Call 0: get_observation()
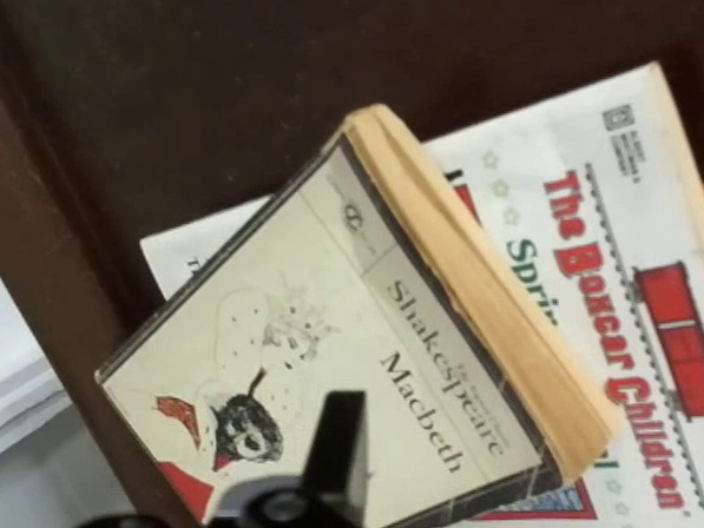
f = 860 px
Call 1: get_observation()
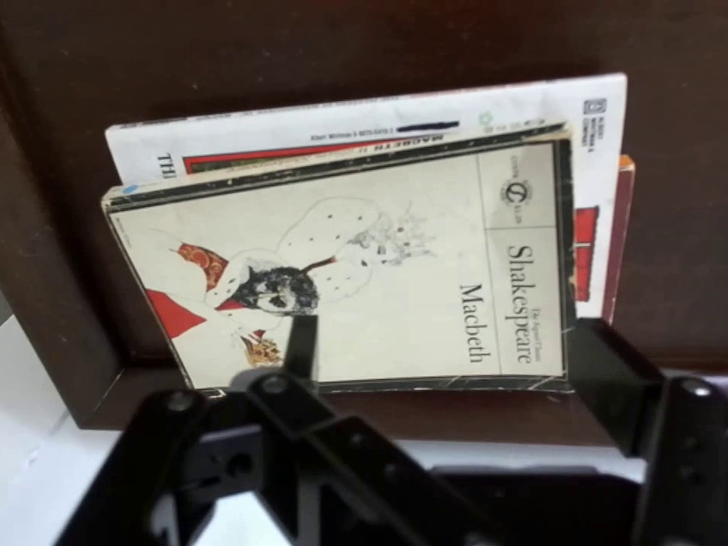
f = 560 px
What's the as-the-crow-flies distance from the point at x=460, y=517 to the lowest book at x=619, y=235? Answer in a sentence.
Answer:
That's roughly 17.5 cm.
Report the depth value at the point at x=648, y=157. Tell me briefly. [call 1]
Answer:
Maybe 22.1 cm.
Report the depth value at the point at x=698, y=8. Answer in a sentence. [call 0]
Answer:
It's 19.9 cm away.
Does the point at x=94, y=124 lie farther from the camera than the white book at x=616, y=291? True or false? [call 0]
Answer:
True.
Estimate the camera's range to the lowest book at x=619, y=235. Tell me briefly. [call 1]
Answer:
Close to 21.9 cm.
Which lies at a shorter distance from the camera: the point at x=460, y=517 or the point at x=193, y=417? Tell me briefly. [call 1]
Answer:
The point at x=460, y=517, I think.
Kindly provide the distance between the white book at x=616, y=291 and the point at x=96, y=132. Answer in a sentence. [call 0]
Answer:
The distance is about 21.2 cm.
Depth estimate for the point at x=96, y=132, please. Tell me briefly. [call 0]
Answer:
Depth: 33.8 cm.
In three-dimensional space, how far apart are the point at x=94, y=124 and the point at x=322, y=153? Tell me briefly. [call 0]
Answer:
About 14.1 cm.
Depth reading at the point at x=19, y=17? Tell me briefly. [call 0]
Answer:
Estimated at 33.4 cm.
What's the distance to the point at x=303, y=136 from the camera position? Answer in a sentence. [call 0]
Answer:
It's 28.2 cm away.
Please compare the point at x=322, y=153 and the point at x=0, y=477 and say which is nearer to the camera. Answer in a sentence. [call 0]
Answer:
The point at x=322, y=153 is the nearer one.
